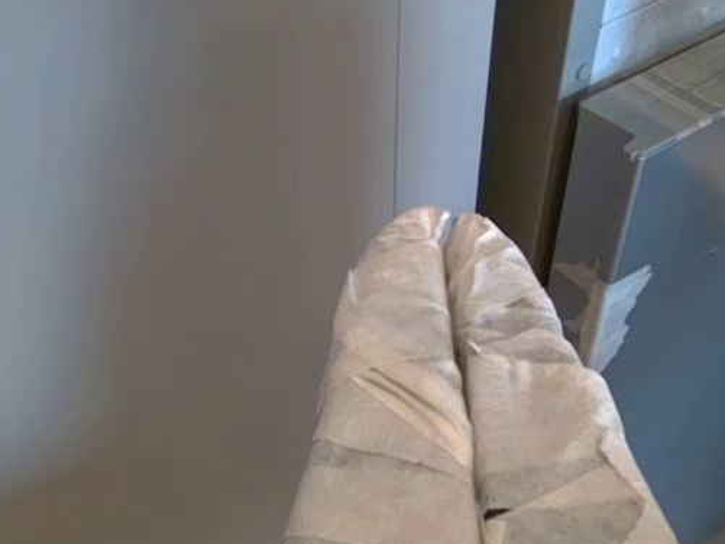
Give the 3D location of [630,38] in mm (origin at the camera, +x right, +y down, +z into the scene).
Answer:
(155, -136, 550)

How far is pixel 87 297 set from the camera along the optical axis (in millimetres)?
414

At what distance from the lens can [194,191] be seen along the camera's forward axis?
0.425 metres

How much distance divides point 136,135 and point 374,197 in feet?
0.530

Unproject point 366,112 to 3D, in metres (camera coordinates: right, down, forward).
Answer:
(0.001, -0.080, 0.472)

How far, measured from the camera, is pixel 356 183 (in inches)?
19.53

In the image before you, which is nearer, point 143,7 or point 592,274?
point 143,7

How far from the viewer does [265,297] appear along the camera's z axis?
49.6 centimetres

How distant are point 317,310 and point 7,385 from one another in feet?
0.586

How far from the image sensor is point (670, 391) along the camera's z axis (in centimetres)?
75.5

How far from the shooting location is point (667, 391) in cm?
75.0

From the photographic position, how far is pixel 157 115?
38.6 centimetres

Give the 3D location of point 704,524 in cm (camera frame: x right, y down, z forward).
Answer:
(40.7, 30.2, 111.2)

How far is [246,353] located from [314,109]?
0.143m

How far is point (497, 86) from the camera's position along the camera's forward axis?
22.00 inches

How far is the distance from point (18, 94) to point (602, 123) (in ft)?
1.057

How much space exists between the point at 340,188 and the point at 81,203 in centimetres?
14.9

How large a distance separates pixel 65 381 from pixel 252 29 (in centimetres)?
18.2

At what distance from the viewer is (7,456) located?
0.443 metres

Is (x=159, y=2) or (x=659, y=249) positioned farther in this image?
(x=659, y=249)

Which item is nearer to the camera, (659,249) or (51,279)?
(51,279)
